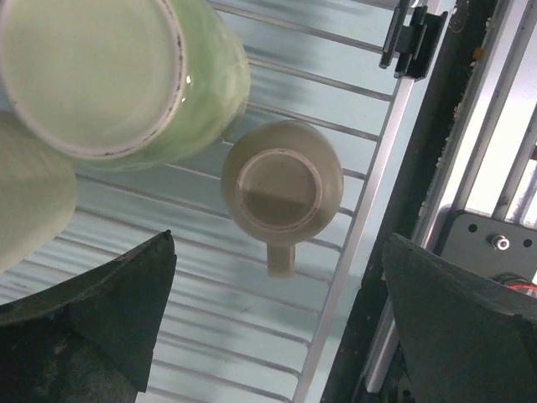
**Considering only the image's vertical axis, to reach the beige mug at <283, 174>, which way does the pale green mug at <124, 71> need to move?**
down

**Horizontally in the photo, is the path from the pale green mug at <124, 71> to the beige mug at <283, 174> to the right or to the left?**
right

